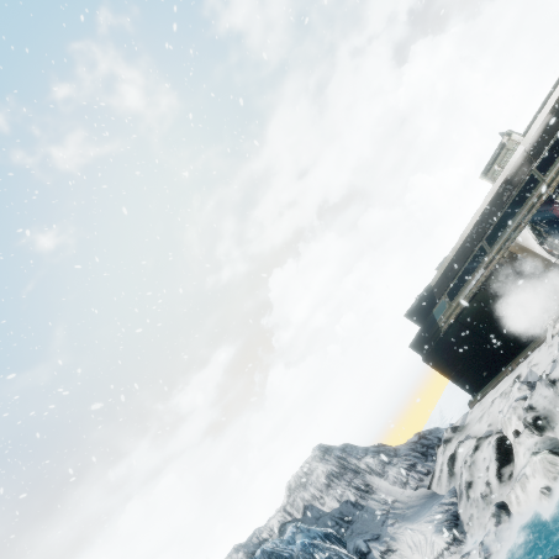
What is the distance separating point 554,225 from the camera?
2324 centimetres

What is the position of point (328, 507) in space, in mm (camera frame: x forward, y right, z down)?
(20983, 2323, 11056)

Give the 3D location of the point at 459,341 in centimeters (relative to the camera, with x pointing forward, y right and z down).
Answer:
(1978, 845, 274)

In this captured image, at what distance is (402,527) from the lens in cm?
1747

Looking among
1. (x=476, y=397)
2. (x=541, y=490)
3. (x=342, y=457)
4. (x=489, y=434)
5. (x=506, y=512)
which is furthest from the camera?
(x=342, y=457)

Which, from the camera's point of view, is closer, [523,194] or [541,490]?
[541,490]

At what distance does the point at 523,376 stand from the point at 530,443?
4.05 meters

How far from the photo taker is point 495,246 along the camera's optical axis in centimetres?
1697

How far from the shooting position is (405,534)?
55.7ft

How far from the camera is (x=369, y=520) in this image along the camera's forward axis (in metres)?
19.1

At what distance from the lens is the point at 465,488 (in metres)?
15.3

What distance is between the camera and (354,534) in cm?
1880

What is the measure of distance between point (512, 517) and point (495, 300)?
812 centimetres

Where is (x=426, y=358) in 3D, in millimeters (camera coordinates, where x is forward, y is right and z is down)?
(21634, 7521, 3904)

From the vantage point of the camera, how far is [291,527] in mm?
20565

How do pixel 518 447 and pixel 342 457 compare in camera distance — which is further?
pixel 342 457

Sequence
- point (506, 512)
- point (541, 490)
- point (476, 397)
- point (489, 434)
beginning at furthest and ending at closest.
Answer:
point (476, 397) → point (489, 434) → point (506, 512) → point (541, 490)

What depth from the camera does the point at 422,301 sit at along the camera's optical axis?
23797 millimetres

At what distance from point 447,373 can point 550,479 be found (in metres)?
9.74

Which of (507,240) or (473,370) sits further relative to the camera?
(473,370)

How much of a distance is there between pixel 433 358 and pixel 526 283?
6540 millimetres

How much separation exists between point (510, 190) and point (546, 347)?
6355 mm

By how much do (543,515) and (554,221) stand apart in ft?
58.0
